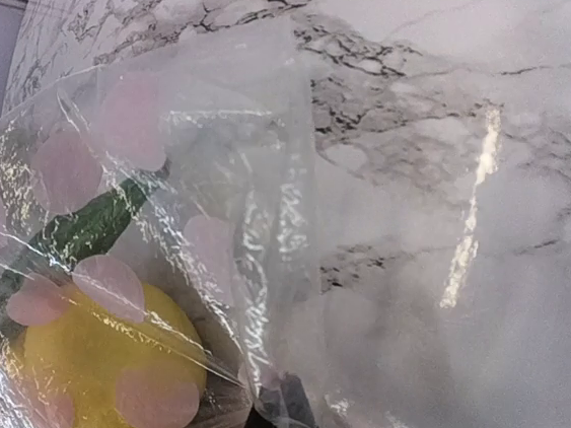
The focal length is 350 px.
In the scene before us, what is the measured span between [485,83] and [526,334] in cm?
6.6

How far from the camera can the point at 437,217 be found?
87mm

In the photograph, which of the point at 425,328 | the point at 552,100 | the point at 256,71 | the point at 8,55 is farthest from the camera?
the point at 8,55

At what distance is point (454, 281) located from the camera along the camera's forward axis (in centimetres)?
8.4

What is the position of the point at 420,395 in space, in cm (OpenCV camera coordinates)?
(4.0, 5.3, 8.8)

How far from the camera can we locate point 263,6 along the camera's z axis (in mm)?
122

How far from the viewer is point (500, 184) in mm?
77

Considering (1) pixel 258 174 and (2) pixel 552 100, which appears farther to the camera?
(1) pixel 258 174

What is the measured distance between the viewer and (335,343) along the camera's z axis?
0.105 metres

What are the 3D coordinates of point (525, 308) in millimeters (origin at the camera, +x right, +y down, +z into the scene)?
(62, 24, 73)

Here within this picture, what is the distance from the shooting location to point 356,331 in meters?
0.101

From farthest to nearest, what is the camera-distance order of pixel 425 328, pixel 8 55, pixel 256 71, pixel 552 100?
pixel 8 55
pixel 256 71
pixel 425 328
pixel 552 100

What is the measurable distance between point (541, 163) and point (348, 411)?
9.3cm

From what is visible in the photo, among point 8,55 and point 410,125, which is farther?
point 8,55

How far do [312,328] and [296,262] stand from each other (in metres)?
0.023

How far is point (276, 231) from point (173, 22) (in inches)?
4.80

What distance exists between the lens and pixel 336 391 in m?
0.104

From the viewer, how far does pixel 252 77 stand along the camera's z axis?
0.128 metres

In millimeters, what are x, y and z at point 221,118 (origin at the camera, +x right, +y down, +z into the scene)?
(-25, -39, 136)

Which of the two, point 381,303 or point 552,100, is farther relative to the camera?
point 381,303

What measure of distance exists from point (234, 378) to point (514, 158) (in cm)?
11.6

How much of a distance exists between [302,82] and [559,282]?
9.9cm

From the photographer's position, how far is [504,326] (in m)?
0.076
